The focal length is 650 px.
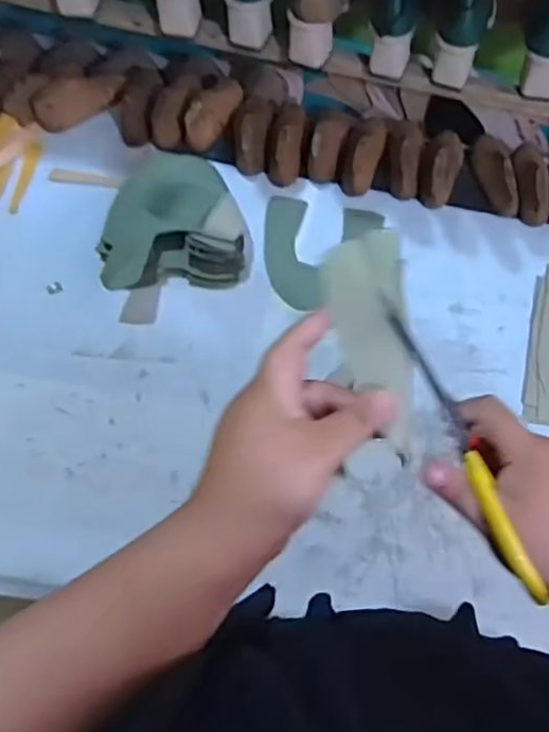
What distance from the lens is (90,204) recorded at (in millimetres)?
951

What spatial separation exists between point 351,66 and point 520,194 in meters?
0.29

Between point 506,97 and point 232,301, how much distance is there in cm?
45.6

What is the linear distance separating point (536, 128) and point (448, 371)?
1.971 ft

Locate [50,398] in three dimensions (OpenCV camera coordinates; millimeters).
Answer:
(-245, 35, 816)

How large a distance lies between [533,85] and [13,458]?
2.534 ft

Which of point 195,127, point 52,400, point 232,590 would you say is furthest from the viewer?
point 195,127

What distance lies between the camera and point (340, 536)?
709 millimetres

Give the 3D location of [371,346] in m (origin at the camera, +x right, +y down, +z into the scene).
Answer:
(0.060, -0.012, 0.381)

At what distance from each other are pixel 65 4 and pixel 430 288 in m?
0.60

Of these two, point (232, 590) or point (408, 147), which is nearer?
point (232, 590)

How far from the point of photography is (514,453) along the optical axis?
37.1 centimetres

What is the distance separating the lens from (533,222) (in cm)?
83.9

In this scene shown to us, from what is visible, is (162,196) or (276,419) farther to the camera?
(162,196)

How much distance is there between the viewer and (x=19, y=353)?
84.7 centimetres

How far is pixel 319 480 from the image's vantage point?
35.3 cm

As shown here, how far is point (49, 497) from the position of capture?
771 millimetres

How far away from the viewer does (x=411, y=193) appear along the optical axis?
0.88m

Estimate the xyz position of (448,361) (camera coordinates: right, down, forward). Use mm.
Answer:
(221, -7, 779)

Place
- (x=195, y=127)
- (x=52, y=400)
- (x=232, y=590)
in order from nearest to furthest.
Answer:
(x=232, y=590)
(x=52, y=400)
(x=195, y=127)

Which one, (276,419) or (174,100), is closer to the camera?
(276,419)

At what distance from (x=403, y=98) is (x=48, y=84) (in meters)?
0.58

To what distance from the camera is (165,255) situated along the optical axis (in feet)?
2.82
